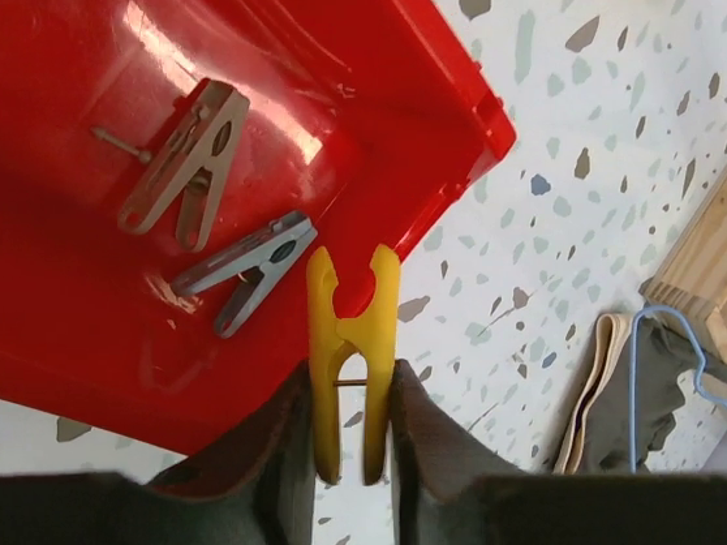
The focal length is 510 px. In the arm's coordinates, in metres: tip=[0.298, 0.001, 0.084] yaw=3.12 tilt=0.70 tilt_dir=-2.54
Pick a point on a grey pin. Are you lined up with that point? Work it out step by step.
Grey pin: at (249, 266)
Going straight down, the gripper lands at: (272, 285)
Offset right in the picture ≈ -0.008 m
Offset up in the picture ≈ 0.011 m
Picture right, in the arm's axes = (cos(yaw), sin(yaw)) = (cos(3.12), sin(3.12)) = (-1.000, 0.022)
Picture up, in the arm's axes = (-sin(yaw), cos(yaw)) = (-0.022, -1.000)
Move = offset right * picture right + offset up * picture up = -0.008 * (-1.000, 0.022) + 0.011 * (-0.022, -1.000) = (0.008, -0.011) m
Goal = tip + move = (0.298, 0.001) + (0.008, -0.011) = (0.306, -0.010) m
Distance to move = sqrt(0.008^2 + (-0.011)^2) = 0.014 m
Lined up (within 0.02 m)? 0.014 < 0.02, so yes
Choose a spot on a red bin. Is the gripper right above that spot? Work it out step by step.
Red bin: at (91, 291)
Going straight down, the gripper lands at: (272, 285)
Offset right in the picture ≈ -0.058 m
Offset up in the picture ≈ 0.014 m
Picture right, in the arm's axes = (cos(yaw), sin(yaw)) = (cos(3.12), sin(3.12)) = (-1.000, 0.022)
Picture up, in the arm's axes = (-sin(yaw), cos(yaw)) = (-0.022, -1.000)
Move = offset right * picture right + offset up * picture up = -0.058 * (-1.000, 0.022) + 0.014 * (-0.022, -1.000) = (0.058, -0.015) m
Goal = tip + move = (0.298, 0.001) + (0.058, -0.015) = (0.356, -0.014) m
Distance to move = sqrt(0.058^2 + (-0.015)^2) = 0.060 m
Lined up (within 0.02 m)? 0.060 >= 0.02, so no
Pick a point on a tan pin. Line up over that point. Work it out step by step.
Tan pin: at (184, 161)
Going straight down, the gripper lands at: (272, 285)
Offset right in the picture ≈ -0.025 m
Offset up in the picture ≈ 0.051 m
Picture right, in the arm's axes = (cos(yaw), sin(yaw)) = (cos(3.12), sin(3.12)) = (-1.000, 0.022)
Picture up, in the arm's axes = (-sin(yaw), cos(yaw)) = (-0.022, -1.000)
Move = offset right * picture right + offset up * picture up = -0.025 * (-1.000, 0.022) + 0.051 * (-0.022, -1.000) = (0.024, -0.052) m
Goal = tip + move = (0.298, 0.001) + (0.024, -0.052) = (0.322, -0.051) m
Distance to move = sqrt(0.024^2 + (-0.052)^2) = 0.057 m
Lined up before moving (within 0.02 m)? 0.057 >= 0.02, so no
